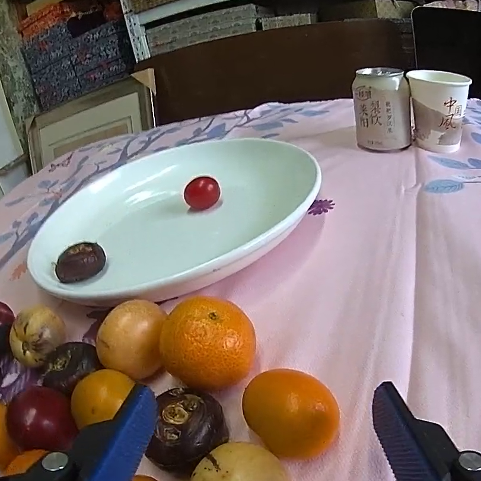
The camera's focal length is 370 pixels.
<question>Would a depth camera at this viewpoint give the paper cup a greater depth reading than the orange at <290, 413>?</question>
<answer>yes</answer>
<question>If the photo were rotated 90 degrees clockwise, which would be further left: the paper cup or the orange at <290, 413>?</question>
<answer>the orange</answer>
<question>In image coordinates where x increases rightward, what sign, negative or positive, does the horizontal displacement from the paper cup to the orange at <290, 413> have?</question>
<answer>negative</answer>
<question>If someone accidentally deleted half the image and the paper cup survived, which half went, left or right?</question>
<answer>left</answer>
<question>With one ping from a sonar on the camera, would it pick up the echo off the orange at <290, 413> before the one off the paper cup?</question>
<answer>yes</answer>
